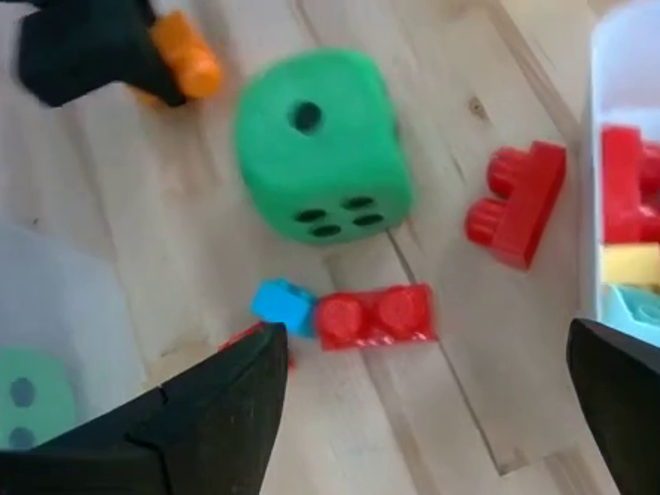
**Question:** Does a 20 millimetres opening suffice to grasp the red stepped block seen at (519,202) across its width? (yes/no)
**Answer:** No.

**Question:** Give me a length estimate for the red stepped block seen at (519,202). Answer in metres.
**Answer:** Approximately 0.065 metres.

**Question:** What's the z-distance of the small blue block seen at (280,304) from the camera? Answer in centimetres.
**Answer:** 26.6 centimetres.

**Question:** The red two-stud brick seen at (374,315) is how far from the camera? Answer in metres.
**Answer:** Roughly 0.253 metres from the viewpoint.

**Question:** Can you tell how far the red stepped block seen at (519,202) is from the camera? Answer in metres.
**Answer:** Looks like 0.252 metres.

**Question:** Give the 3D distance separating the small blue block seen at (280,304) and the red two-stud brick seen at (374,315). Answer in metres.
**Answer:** Just about 0.054 metres.

